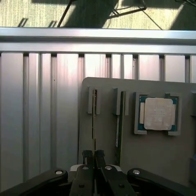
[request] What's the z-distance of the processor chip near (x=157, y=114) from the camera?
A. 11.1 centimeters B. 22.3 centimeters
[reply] B.
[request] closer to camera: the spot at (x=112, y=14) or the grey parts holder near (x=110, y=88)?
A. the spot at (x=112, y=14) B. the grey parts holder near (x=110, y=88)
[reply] B.
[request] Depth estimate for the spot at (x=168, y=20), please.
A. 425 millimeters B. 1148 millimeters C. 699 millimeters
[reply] B.
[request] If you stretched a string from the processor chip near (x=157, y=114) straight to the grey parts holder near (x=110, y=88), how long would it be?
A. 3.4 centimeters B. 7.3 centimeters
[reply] B.
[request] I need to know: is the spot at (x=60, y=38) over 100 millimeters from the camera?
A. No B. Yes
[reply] B.
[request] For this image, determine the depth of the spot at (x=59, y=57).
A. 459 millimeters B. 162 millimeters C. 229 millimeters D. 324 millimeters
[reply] C.
